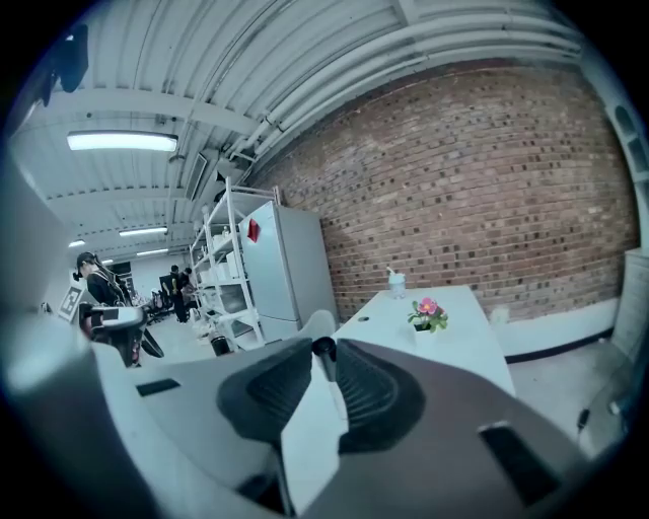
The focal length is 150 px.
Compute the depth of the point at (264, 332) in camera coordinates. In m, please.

I'd say 1.298 m.

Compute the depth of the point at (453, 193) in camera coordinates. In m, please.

I'd say 0.844 m.

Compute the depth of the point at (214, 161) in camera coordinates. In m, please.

I'd say 1.613 m.

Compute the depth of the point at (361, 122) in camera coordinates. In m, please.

I'd say 1.111 m.

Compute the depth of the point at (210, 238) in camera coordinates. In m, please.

I'd say 1.840 m.

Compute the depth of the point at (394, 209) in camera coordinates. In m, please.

I'd say 1.110 m.

